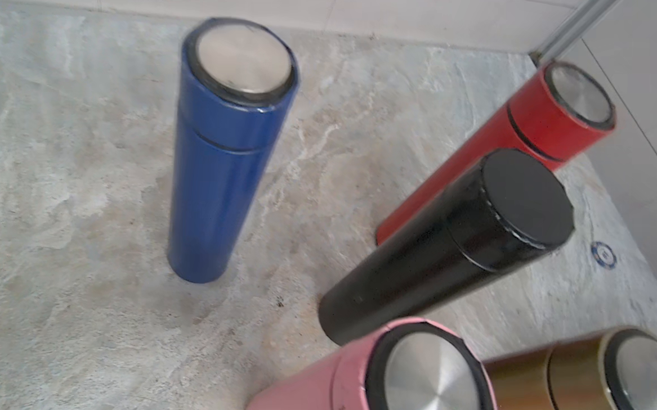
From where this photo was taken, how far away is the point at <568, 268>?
approx. 57.1 centimetres
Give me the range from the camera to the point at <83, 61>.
approx. 42.5 centimetres
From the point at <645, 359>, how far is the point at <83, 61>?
approx. 54.5 centimetres
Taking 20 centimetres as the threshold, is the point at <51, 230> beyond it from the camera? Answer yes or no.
yes
